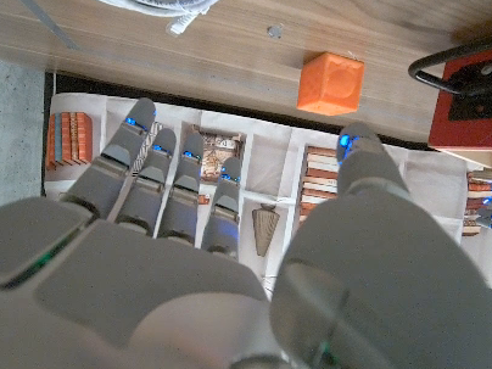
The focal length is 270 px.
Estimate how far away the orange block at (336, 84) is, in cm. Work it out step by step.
Actual size: about 7.1 cm
Edge pixels: (301, 79), (361, 89)
Size in the image = sqrt((361 - 301)^2 + (89 - 79)^2) = 61 px
Distance from the camera = focal length * actual size / size in the image = 270 * 7.1 / 61 = 31.4 cm
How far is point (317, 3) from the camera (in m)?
0.223
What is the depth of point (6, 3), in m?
0.313
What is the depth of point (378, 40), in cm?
27.0
